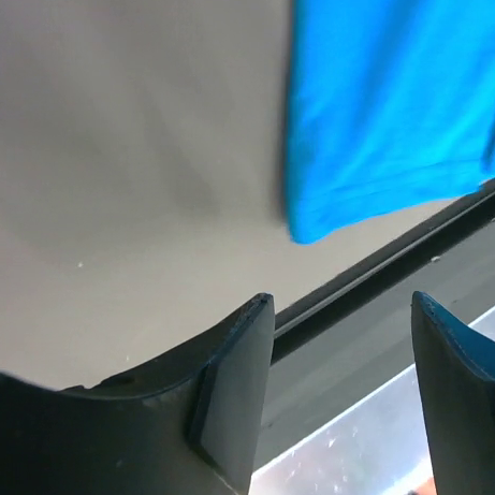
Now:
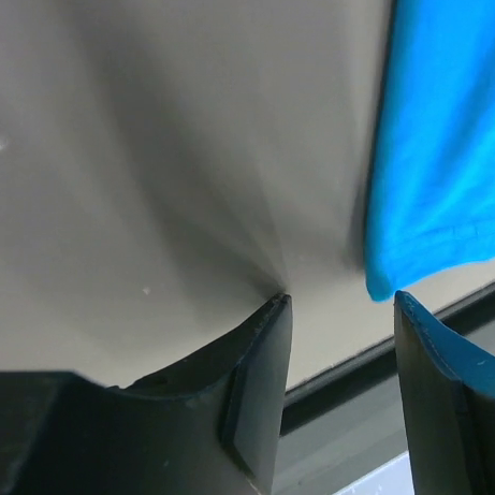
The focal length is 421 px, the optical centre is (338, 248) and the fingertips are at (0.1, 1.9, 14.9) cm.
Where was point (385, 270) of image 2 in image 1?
[304, 219]
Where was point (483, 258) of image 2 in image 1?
[382, 213]
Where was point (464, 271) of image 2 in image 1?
[371, 223]
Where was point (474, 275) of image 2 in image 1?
[381, 228]
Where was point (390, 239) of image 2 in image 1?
[307, 193]
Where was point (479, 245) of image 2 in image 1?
[383, 201]
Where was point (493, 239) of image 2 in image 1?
[395, 197]
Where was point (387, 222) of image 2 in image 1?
[303, 178]
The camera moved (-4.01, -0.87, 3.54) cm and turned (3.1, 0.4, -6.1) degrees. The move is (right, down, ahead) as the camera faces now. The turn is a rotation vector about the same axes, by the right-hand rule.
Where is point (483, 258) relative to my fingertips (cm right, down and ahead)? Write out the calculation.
Same point in image 1: (382, 213)
Lens distortion: small
Corrected for the turn = (382, 213) rotated by (-3.1, -0.4, 6.1) degrees = (381, 241)
Parallax in x = 381 - 483 = -102 px
Pixels from centre = 381 - 338 = 43 px
Depth = (focal length * move right - pixels from centre * move ahead) / parallax = (421 * (-4.01) - 43 * 3.54) / (-102) = (-1688.21 - 152.22) / (-102) = -1840.43 / (-102) = 18.0 cm
Right of the camera = (x - centre x) * depth / focal length = (483 - 338) * 18.0 / 421 = 6.2 cm
Down from the camera = (y - centre y) * depth / focal length = (258 - 248) * 18.0 / 421 = 0.4 cm
Offset = (right, down, depth) - fingertips = (6.2, 0.4, 18.0) - (0.1, 1.9, 14.9) = (6.1, -1.5, 3.1) cm
Would the fingertips close on that exact spot? no
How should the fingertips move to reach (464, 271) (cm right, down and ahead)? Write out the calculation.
Same point in image 1: (371, 223)
Lens distortion: small
Corrected for the turn = (371, 223) rotated by (-3.1, -0.4, 6.1) degrees = (369, 249)
Parallax in x = 369 - 464 = -95 px
Pixels from centre = 369 - 338 = 31 px
Depth = (focal length * move right - pixels from centre * move ahead) / parallax = (421 * (-4.01) - 31 * 3.54) / (-95) = (-1688.21 - 109.74) / (-95) = -1797.95 / (-95) = 18.9 cm
Right of the camera = (x - centre x) * depth / focal length = (464 - 338) * 18.9 / 421 = 5.7 cm
Down from the camera = (y - centre y) * depth / focal length = (271 - 248) * 18.9 / 421 = 1.0 cm
Offset = (right, down, depth) - fingertips = (5.7, 1.0, 18.9) - (0.1, 1.9, 14.9) = (5.6, -0.9, 4.0) cm
Would the fingertips close on that exact spot? no
